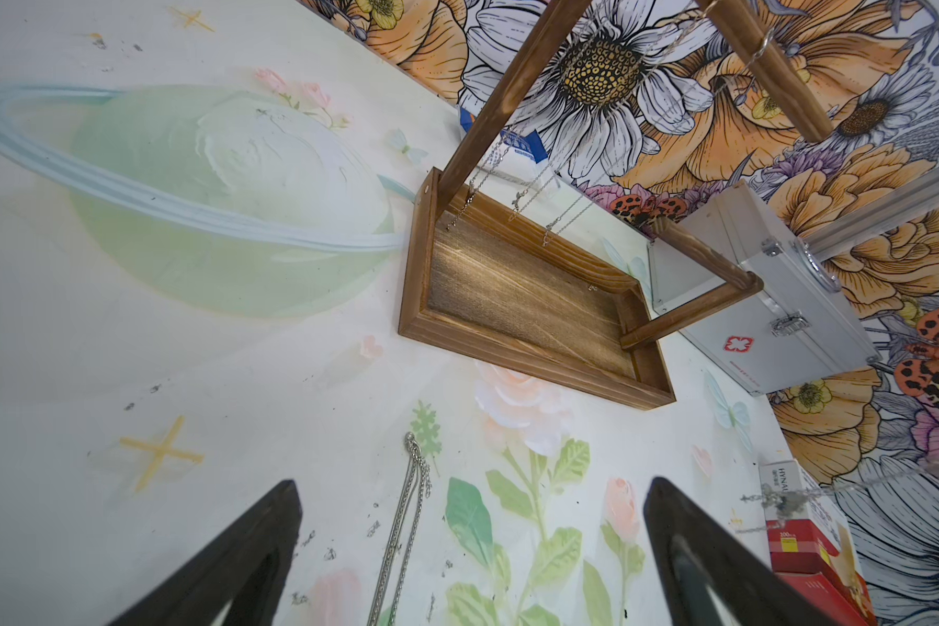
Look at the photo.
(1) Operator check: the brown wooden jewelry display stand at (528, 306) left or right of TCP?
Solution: Relative to the gripper, the brown wooden jewelry display stand at (528, 306) is on the right.
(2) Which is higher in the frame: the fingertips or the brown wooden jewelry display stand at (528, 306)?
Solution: In the frame, the brown wooden jewelry display stand at (528, 306) appears higher than the fingertips.
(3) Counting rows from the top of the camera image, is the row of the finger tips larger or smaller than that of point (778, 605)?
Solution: The row number is smaller for the finger tips.
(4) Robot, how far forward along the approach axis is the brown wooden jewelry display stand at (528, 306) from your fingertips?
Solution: The gripper's remaining advance to be level with the brown wooden jewelry display stand at (528, 306) is 10.2 in.
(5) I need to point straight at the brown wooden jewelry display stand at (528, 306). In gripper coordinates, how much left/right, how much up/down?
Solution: Aligning the claw with the brown wooden jewelry display stand at (528, 306) in the gripper's frame takes 2.1 in to the right and 3.1 in down.
